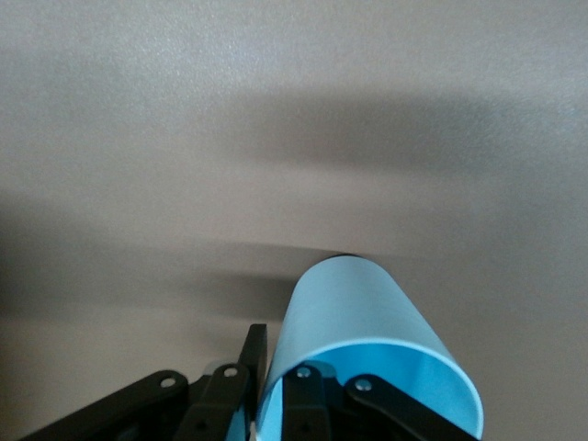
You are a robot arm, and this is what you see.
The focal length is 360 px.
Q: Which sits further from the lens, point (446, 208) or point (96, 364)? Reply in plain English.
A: It's point (96, 364).
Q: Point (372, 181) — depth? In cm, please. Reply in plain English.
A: Estimated at 17.4 cm.
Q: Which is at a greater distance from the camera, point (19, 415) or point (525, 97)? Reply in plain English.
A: I'd go with point (19, 415).
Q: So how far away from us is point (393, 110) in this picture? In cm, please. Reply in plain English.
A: Looks like 16.3 cm.
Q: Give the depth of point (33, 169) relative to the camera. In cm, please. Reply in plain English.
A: Roughly 17.8 cm from the viewpoint.
